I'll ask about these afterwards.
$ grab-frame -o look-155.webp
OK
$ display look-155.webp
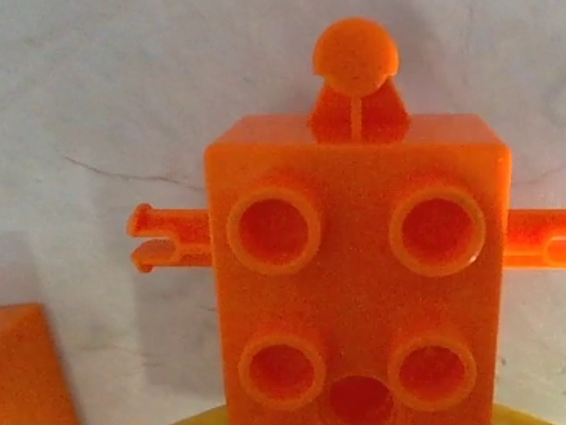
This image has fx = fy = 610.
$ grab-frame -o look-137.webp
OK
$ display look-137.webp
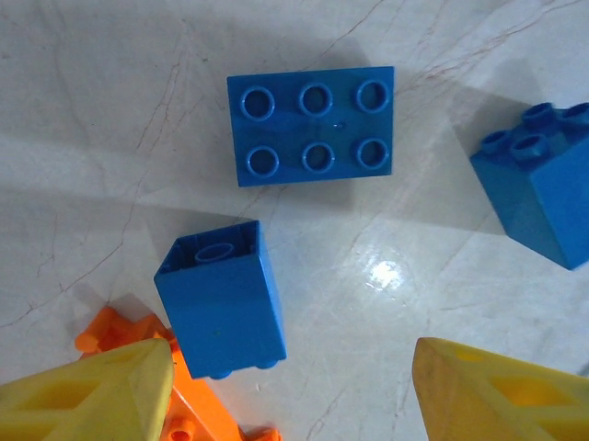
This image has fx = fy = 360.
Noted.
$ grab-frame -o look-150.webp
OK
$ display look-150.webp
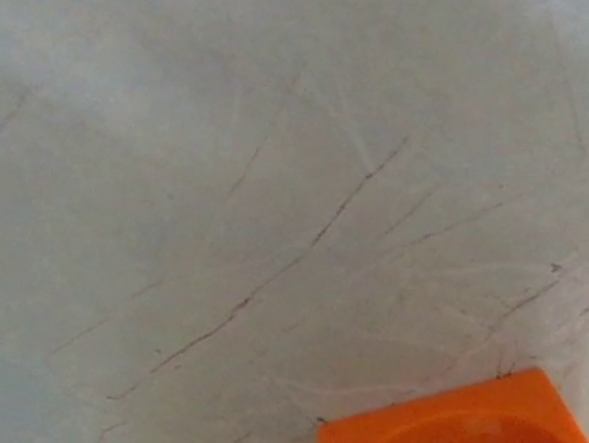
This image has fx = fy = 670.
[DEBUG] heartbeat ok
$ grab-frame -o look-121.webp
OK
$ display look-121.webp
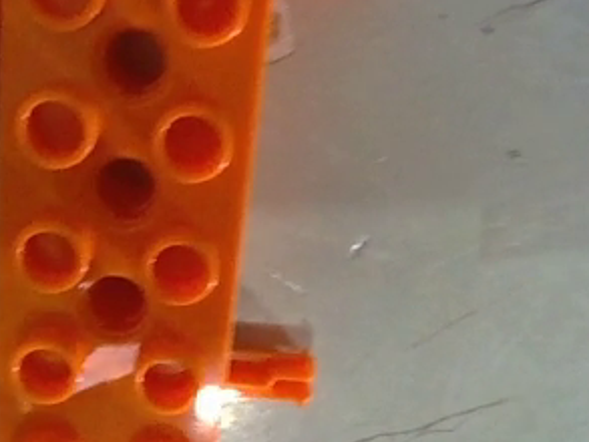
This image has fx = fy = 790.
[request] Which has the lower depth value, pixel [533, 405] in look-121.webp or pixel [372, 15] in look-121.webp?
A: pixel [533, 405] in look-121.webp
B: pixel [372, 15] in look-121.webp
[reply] B: pixel [372, 15] in look-121.webp
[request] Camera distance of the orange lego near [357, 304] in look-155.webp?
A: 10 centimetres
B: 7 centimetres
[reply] B: 7 centimetres
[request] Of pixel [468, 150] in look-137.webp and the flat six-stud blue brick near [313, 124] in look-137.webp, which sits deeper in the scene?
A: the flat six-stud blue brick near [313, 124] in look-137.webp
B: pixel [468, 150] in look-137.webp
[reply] B: pixel [468, 150] in look-137.webp
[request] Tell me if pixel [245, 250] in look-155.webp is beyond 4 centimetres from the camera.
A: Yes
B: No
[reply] A: Yes
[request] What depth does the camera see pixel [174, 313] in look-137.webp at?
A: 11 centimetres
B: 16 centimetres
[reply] A: 11 centimetres
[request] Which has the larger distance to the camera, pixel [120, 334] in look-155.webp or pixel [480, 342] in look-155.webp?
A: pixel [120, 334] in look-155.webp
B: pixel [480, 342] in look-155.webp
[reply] A: pixel [120, 334] in look-155.webp
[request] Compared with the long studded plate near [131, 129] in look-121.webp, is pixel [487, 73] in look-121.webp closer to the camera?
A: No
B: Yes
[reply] A: No
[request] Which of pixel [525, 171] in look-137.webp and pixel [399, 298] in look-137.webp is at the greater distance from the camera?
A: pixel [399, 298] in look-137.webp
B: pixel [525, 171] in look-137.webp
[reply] A: pixel [399, 298] in look-137.webp
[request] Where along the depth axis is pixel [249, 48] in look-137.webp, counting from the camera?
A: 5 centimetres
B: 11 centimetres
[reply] B: 11 centimetres
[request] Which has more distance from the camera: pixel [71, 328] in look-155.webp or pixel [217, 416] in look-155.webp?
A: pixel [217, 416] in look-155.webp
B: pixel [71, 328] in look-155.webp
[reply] B: pixel [71, 328] in look-155.webp
